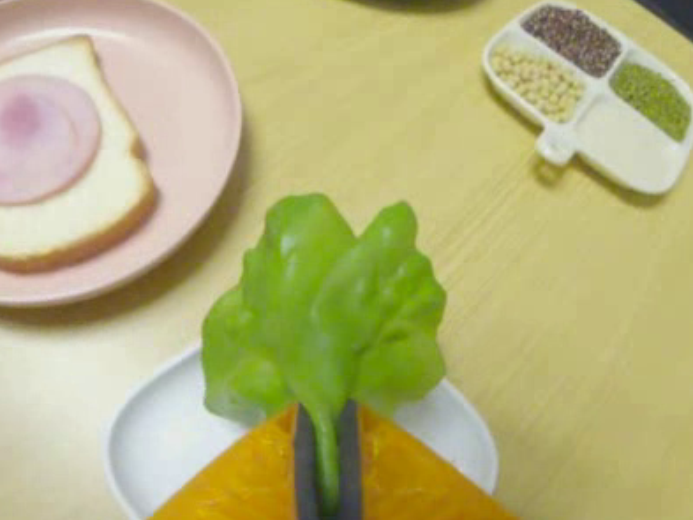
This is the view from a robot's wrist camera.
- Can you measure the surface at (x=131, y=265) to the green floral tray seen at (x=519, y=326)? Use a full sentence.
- I can't find the green floral tray in this picture.
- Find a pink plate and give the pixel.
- (x=193, y=140)
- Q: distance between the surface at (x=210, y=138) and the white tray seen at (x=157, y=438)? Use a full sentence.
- From the surface at (x=210, y=138) to the white tray seen at (x=157, y=438) it is 163mm.
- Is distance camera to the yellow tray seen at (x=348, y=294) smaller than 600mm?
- I don't see the yellow tray anywhere in the frame.
